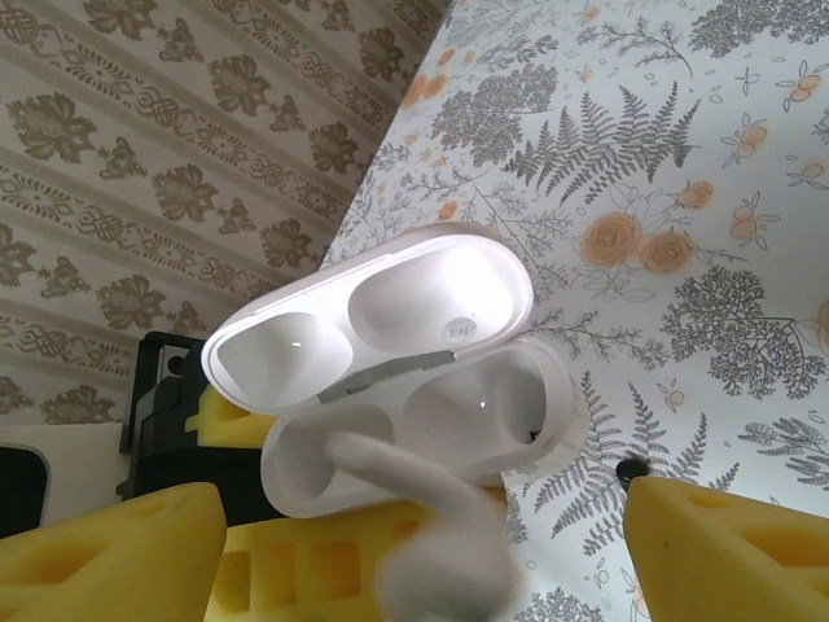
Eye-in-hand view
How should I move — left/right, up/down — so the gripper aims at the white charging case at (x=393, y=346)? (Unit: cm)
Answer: left by 0.5 cm and up by 3.0 cm
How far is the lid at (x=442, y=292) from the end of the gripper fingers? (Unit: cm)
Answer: 4.1 cm
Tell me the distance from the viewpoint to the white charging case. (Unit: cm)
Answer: 8.5 cm
